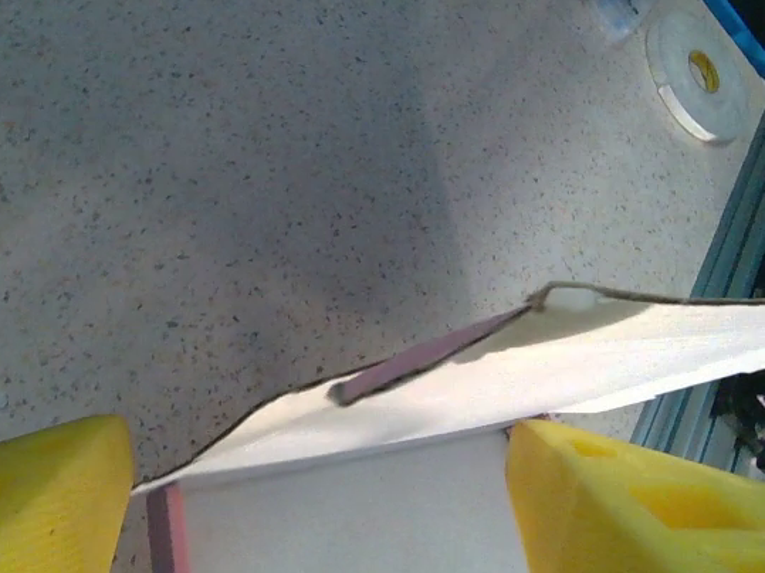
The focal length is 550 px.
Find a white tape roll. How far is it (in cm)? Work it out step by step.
Location: (697, 75)
Endpoints: (670, 13), (725, 142)
Apparent size = √((725 - 670)² + (142 - 13)²) = 140 px
Physical size ≈ 12.2 cm
Depth = focal length · physical size / apparent size = 550 · 12.2 / 140 = 47.9 cm
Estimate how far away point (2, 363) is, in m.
0.21
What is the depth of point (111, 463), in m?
0.09
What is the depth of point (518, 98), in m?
0.38
